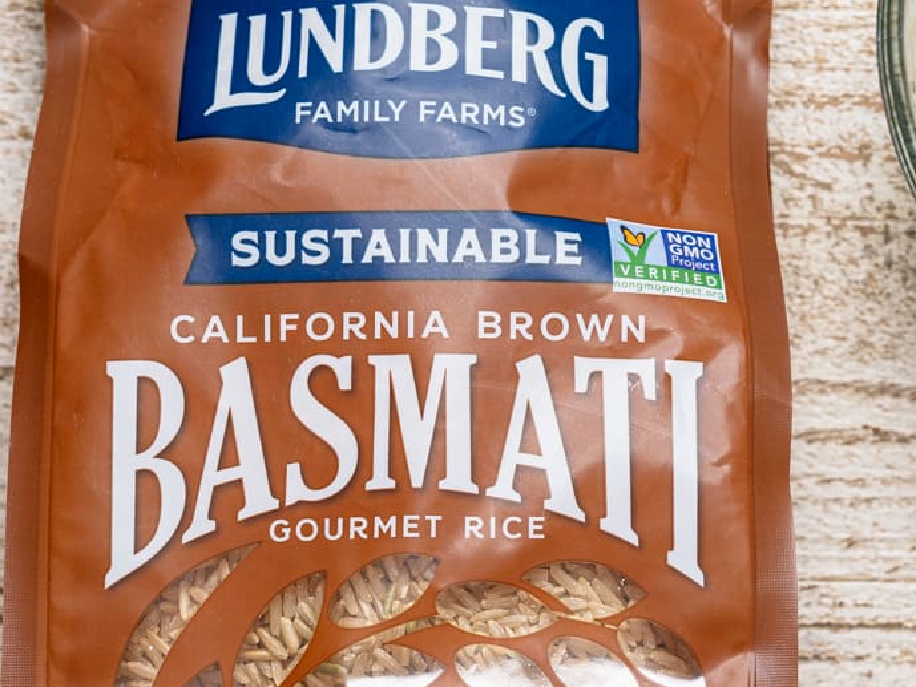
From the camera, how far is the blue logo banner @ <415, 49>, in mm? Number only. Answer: 514
